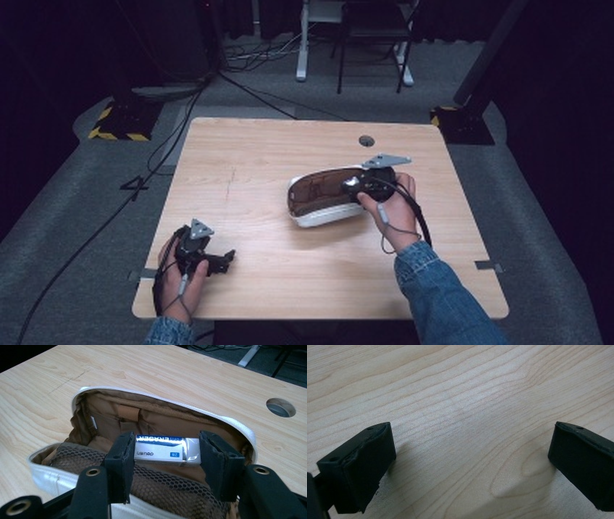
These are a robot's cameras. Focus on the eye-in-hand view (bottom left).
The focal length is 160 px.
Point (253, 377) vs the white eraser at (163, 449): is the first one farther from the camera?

Yes.

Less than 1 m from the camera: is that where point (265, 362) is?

No.

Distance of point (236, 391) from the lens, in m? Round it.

0.32 m.

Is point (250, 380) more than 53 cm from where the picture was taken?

No.

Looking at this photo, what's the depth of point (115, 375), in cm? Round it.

35 cm.

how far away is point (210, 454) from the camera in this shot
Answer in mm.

82 mm.

